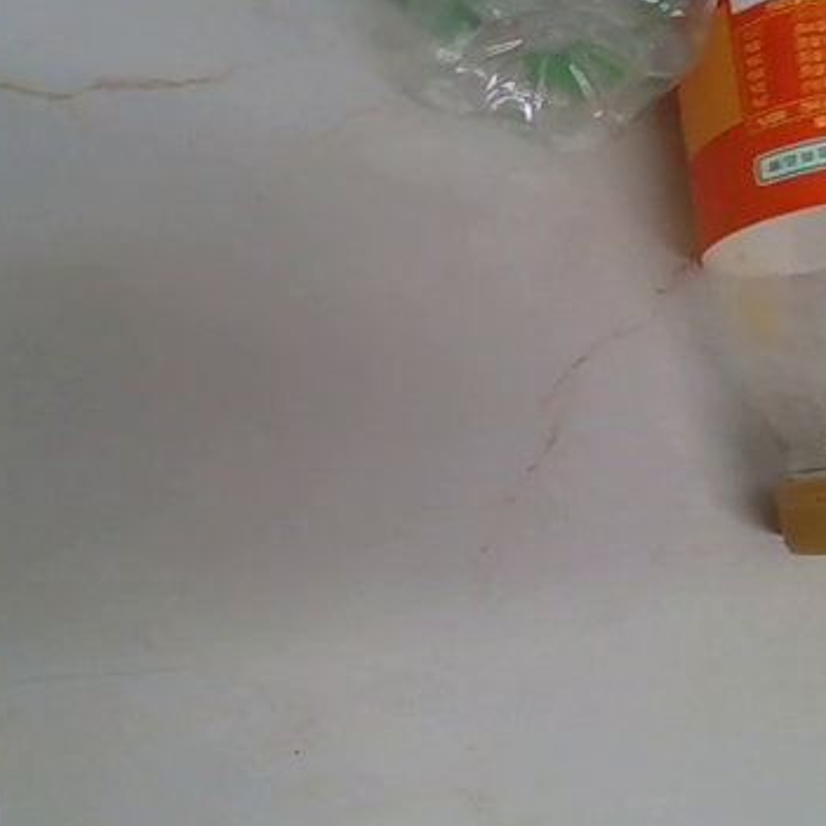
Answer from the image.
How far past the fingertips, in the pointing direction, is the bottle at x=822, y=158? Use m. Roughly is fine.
I'd say 0.13 m.

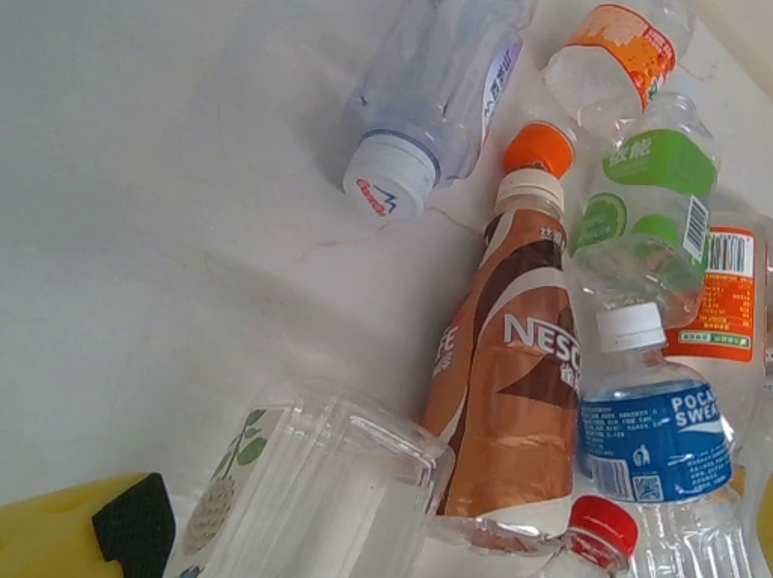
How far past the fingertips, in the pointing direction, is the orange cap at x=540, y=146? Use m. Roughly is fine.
I'd say 0.21 m.

